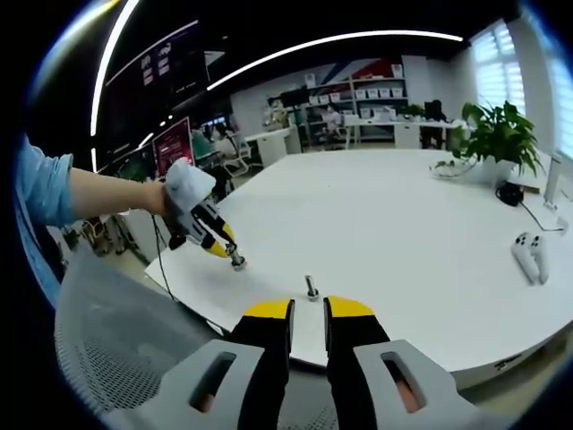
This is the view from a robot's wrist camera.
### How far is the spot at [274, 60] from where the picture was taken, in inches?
180.8 in

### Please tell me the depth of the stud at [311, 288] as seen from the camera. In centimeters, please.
30.7 cm

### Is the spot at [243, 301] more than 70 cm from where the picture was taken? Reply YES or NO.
NO

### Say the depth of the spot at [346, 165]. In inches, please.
36.5 in

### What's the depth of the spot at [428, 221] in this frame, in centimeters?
42.0 cm

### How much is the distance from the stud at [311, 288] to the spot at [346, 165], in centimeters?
75.8 cm

